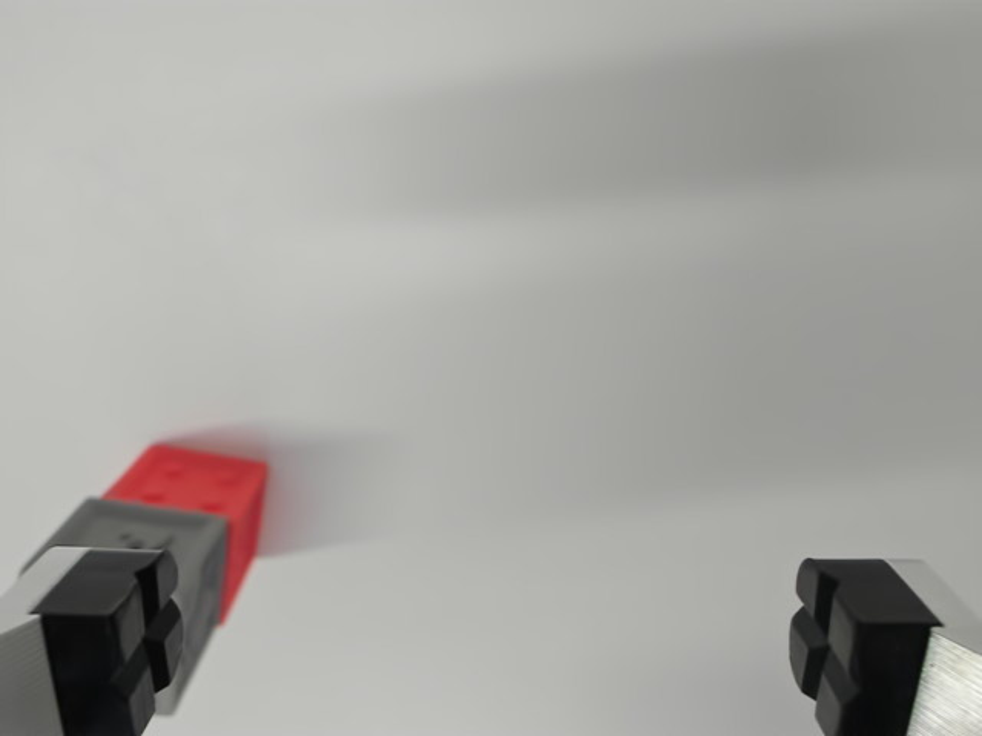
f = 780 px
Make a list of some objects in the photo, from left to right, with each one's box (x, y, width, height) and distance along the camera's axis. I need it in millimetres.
gray block: [35, 498, 192, 217]; 298 mm
red block: [104, 445, 163, 178]; 341 mm

